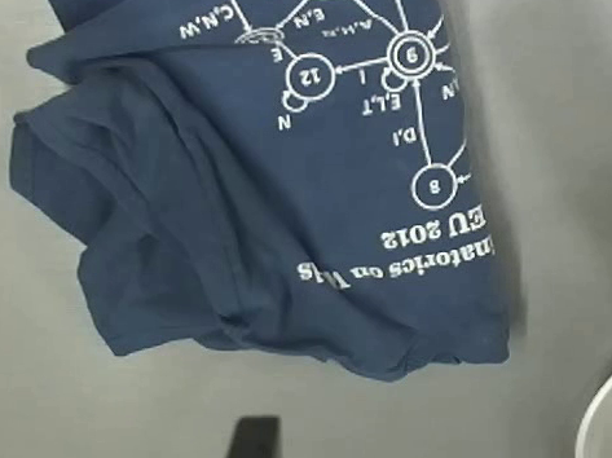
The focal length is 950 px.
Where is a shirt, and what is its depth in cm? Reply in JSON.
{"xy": [346, 157], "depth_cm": 55.6}
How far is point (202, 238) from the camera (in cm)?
57.0
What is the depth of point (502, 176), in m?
0.597
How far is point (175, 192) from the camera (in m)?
0.566
